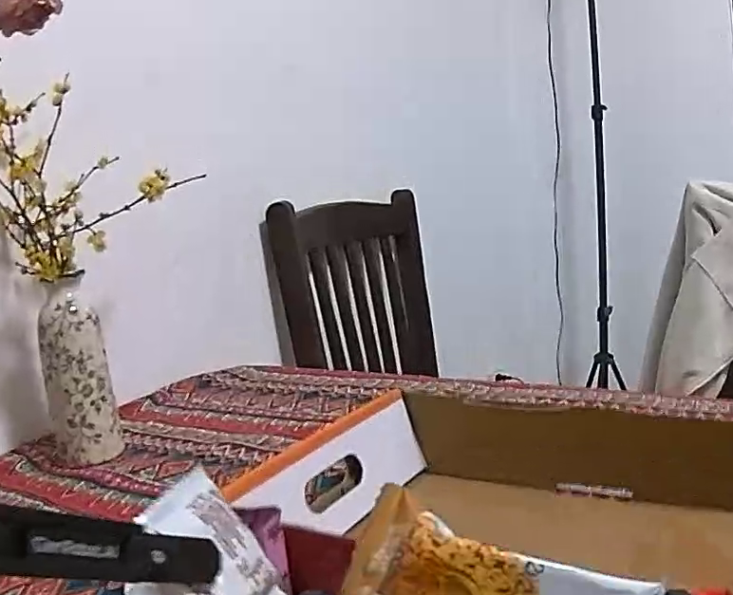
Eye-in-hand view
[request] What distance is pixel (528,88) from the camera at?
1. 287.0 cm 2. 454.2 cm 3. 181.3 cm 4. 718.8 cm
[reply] 3. 181.3 cm
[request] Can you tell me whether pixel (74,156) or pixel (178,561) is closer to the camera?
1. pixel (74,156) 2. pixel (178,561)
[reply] 2. pixel (178,561)
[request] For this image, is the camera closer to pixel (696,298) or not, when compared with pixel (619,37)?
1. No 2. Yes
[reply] 2. Yes
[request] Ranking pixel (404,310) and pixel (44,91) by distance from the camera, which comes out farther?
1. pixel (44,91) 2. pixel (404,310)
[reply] 2. pixel (404,310)
